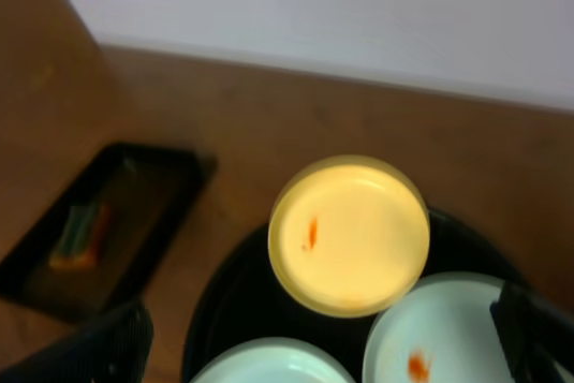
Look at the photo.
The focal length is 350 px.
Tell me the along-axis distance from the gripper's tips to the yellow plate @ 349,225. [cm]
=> 29.6
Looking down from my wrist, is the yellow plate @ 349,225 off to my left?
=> no
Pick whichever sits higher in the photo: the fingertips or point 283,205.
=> point 283,205
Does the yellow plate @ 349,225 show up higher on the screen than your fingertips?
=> yes
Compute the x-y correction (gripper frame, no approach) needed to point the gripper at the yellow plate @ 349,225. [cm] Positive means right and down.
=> 4.1, 14.2
